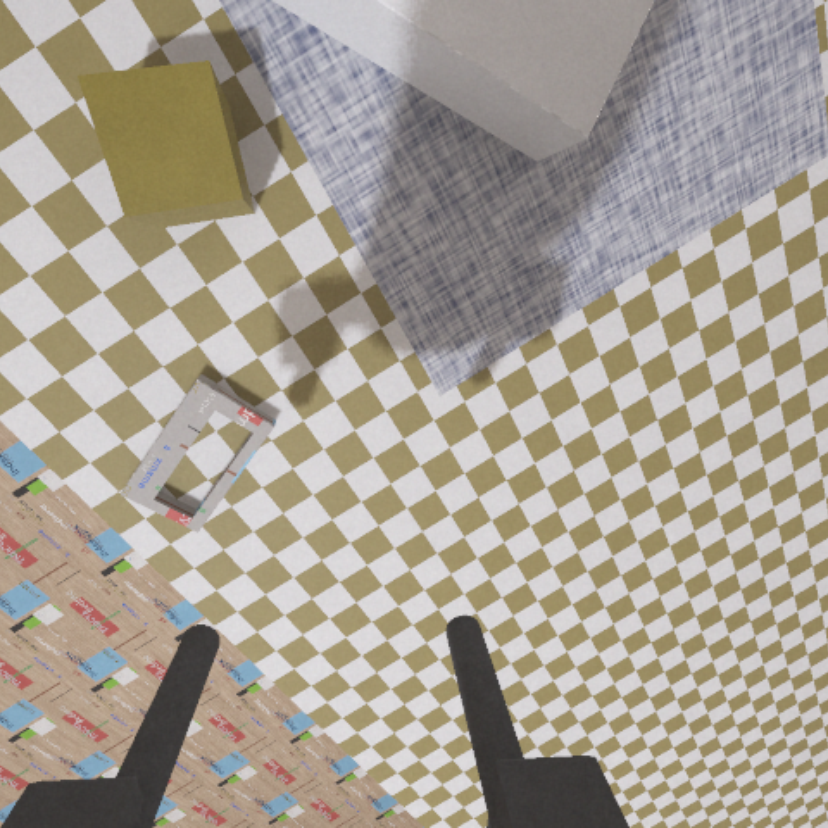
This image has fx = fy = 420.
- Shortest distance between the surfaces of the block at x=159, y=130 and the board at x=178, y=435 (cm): 6
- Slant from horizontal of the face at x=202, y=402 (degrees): 0
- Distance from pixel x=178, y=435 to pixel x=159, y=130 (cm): 11
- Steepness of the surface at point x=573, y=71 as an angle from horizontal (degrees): 0
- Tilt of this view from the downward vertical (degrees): 24
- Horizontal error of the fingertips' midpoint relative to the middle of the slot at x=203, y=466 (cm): 6
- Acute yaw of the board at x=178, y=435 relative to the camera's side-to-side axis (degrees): 51
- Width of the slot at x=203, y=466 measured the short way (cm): 2
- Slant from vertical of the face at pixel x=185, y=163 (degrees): 90
